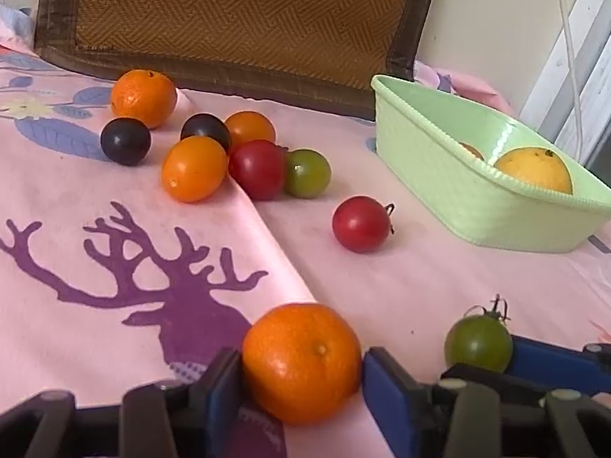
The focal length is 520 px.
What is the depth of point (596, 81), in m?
0.603
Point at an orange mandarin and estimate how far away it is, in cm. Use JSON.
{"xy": [300, 363], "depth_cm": 14.1}
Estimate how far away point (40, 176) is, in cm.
21.8
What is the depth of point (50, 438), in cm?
7.7
